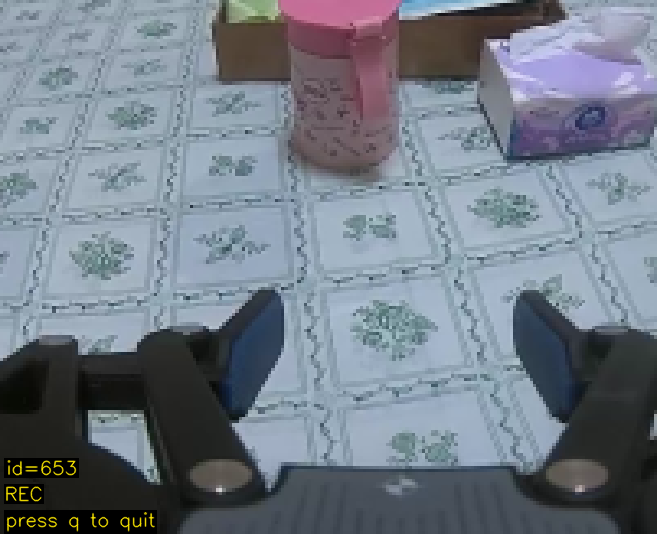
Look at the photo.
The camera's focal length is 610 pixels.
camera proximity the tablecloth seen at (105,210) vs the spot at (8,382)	The spot at (8,382).
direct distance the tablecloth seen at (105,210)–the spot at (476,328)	29.6 cm.
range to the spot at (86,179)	48.9 cm.
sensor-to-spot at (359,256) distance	42.5 cm.
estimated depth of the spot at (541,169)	46.3 cm.
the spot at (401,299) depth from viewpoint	40.0 cm.
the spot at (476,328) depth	38.1 cm.
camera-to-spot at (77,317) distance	40.3 cm.
